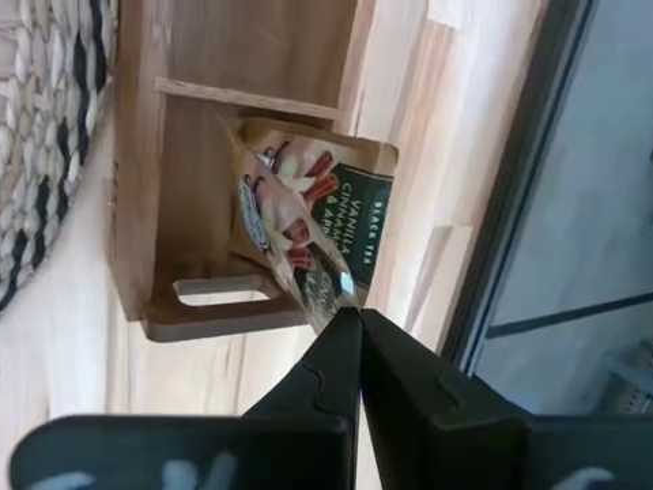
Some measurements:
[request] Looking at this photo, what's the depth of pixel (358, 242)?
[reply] 16.2 centimeters, roughly.
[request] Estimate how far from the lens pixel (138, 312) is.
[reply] Around 15.4 centimeters.
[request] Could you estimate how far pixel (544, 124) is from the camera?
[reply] Looks like 29.2 centimeters.
